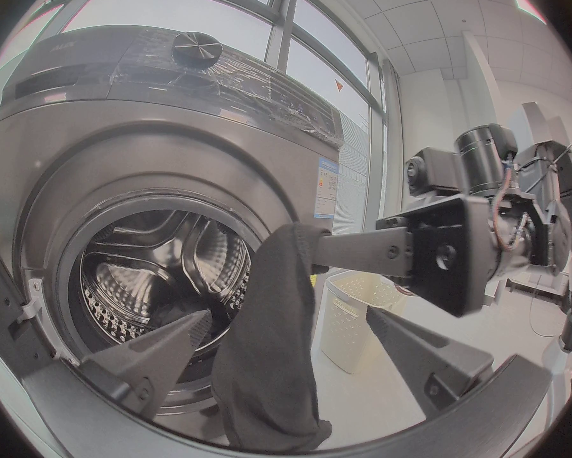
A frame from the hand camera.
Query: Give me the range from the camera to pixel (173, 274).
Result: 39.2cm
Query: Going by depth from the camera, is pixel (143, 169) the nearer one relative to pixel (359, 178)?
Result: yes
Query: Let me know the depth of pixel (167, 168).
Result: 14.3cm
